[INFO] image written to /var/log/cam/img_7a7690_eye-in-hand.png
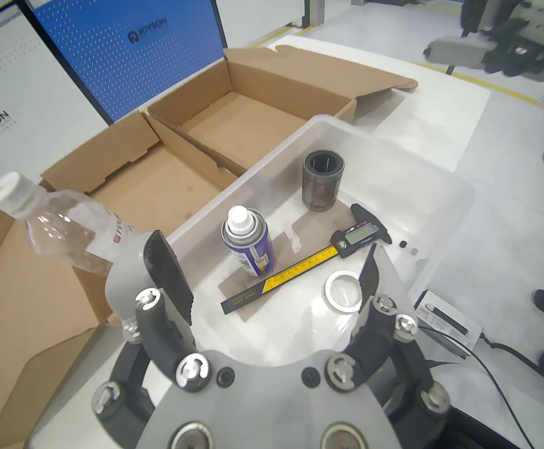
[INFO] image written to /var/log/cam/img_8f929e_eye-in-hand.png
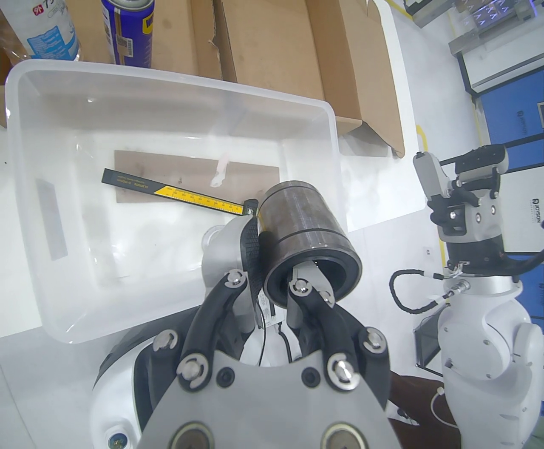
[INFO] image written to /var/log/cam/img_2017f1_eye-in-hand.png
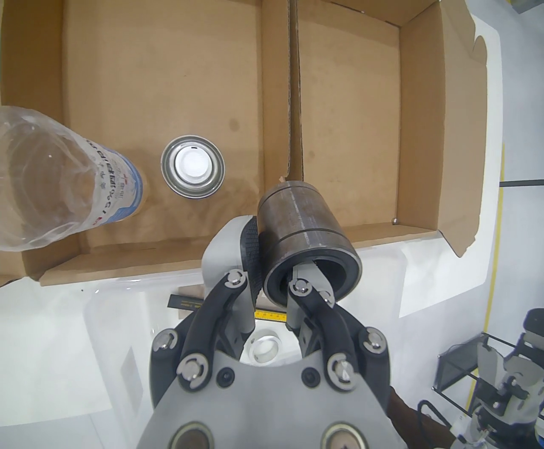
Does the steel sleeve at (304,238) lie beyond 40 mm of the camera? Yes
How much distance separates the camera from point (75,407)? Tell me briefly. I'd estimate 225 mm.
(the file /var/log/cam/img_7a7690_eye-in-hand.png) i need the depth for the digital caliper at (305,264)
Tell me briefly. Maybe 258 mm.
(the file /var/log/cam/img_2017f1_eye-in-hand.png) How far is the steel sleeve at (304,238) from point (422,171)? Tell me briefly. ~292 mm
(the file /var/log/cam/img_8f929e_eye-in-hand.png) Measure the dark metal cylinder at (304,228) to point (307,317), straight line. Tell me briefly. About 46 mm, straight-line.
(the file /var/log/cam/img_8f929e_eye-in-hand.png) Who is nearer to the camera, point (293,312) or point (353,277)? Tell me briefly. Point (293,312) is closest.
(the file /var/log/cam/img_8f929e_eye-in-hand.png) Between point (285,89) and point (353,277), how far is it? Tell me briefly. Estimated: 344 mm.
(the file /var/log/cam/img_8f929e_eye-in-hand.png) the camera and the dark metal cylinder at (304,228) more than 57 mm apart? Yes
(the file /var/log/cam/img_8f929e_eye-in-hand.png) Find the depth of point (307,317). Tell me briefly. I'd estimate 84 mm.
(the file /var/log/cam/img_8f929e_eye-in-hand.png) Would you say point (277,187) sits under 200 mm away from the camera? Yes
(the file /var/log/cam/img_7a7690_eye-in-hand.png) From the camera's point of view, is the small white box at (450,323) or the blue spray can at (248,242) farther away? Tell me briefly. The small white box is the farther one.
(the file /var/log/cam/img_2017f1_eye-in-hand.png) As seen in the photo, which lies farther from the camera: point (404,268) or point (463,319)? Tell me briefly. Farther: point (463,319)
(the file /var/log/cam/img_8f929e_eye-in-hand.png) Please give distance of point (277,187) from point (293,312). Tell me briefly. They're about 87 mm apart.
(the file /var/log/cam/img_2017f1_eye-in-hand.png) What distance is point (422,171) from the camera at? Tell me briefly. Estimated at 289 mm.
